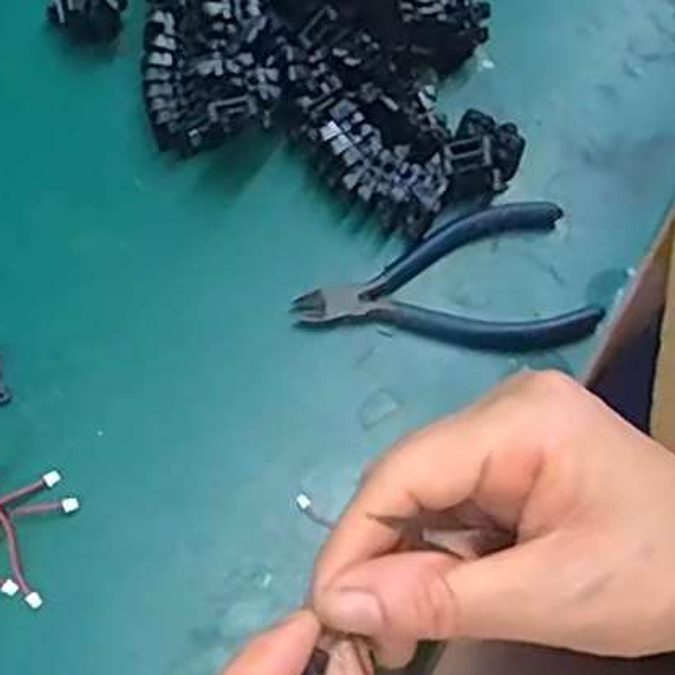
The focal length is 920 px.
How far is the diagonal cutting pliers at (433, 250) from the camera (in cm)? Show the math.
Edge pixels: (296, 323), (562, 211)
True size parallel to the image plane ~ 11.6 cm
Size in the image = sqrt((562 - 296)**2 + (323 - 211)**2) = 289 px
Distance = focal length * true size / size in the image = 920 * 11.6 / 289 = 36.9 cm
